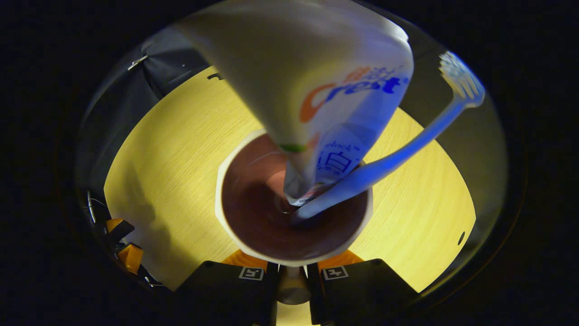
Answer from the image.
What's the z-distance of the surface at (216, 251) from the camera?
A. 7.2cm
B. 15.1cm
B. 15.1cm
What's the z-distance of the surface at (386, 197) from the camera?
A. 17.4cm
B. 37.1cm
A. 17.4cm
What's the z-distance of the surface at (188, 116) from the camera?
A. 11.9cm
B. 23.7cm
B. 23.7cm
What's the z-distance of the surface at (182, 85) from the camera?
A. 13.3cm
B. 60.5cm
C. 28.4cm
C. 28.4cm
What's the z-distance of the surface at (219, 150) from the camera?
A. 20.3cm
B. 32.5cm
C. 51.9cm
A. 20.3cm
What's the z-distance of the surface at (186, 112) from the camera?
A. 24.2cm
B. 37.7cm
A. 24.2cm
